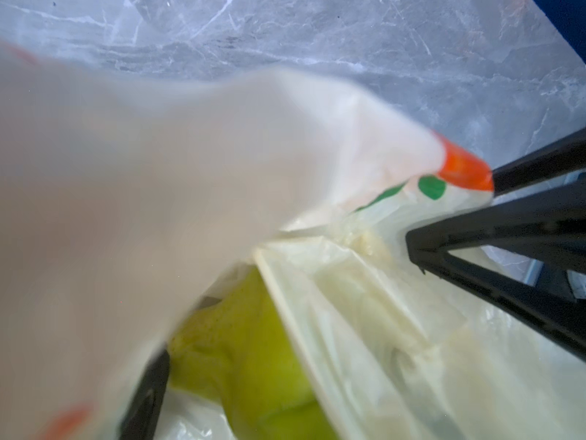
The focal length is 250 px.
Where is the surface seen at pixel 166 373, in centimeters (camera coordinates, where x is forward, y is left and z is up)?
(8.9, 4.8, -5.4)

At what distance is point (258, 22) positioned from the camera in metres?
0.17

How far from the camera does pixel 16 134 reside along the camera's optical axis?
4.48 inches

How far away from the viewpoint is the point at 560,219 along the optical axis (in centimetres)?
7.5

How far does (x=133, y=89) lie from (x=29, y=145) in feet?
0.19

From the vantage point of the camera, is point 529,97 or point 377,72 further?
point 529,97

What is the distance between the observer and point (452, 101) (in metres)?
0.23

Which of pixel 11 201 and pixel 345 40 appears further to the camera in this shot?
pixel 345 40

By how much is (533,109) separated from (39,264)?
1.341 ft

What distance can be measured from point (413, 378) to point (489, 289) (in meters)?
0.05

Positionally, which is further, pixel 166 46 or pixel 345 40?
pixel 345 40

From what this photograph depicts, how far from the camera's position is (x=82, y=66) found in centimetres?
12.9

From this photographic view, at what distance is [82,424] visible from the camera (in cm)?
5.7

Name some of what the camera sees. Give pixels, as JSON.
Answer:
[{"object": "round yellow-green fruit", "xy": [245, 354]}]

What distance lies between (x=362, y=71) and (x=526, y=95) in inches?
7.37

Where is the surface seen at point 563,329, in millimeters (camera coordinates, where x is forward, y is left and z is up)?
(86, -85, -32)

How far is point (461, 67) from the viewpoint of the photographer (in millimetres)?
238

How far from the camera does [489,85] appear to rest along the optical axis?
0.808ft
